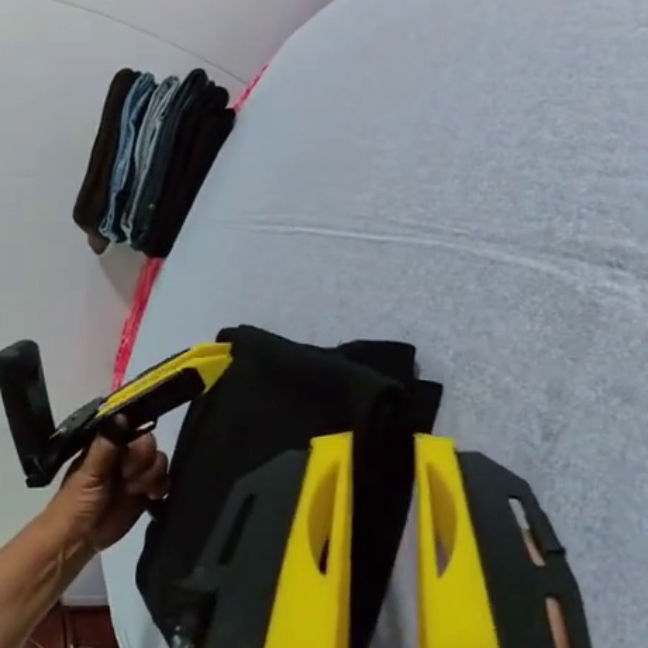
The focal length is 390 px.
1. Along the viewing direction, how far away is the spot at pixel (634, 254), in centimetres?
15.2 cm
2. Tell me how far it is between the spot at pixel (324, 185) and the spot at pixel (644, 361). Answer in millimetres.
331 mm
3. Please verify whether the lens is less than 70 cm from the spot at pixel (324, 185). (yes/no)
Yes
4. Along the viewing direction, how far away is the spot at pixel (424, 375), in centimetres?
21.9 cm
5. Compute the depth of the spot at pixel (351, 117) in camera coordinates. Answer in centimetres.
41.9 cm
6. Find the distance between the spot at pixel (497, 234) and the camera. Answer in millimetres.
219 mm
